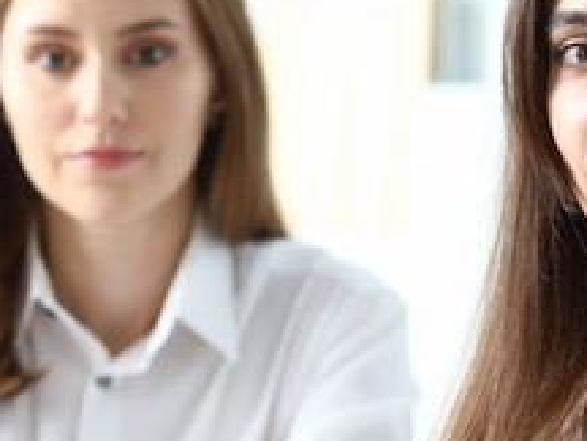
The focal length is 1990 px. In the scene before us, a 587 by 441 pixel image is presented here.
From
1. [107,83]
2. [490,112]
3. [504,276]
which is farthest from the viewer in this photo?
[490,112]

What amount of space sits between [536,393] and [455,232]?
1.75m

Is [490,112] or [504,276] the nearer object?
[504,276]

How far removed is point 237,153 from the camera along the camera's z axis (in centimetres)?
178

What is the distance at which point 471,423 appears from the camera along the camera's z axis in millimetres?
1159

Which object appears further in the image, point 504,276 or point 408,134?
point 408,134

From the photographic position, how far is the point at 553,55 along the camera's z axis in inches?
42.6

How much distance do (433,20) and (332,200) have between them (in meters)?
0.31

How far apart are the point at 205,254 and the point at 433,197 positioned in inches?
44.8

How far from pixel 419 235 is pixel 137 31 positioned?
1.27 metres

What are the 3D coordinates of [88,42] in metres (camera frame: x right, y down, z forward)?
(-0.17, -0.15, 1.67)

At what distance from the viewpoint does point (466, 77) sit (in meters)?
2.94

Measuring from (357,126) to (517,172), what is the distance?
1821mm

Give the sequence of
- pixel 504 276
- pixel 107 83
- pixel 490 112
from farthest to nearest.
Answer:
1. pixel 490 112
2. pixel 107 83
3. pixel 504 276

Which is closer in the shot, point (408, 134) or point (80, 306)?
point (80, 306)

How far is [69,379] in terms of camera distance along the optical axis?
1.76 meters

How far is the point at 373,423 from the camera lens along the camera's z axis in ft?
5.44

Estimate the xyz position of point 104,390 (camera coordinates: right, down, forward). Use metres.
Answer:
(-0.17, 0.15, 1.75)

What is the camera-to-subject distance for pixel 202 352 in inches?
70.8

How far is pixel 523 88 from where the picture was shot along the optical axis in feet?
3.58

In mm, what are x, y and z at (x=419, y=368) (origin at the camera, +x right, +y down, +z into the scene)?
(183, 214, 2868)

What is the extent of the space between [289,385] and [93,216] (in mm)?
239

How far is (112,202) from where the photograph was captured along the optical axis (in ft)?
5.44
